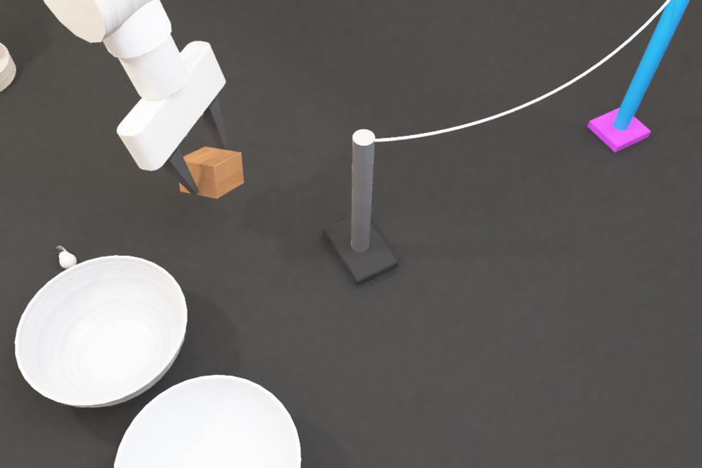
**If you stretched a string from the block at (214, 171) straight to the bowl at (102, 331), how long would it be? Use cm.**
23.3

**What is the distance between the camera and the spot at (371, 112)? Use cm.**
102.0

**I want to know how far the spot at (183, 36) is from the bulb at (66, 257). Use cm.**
46.5

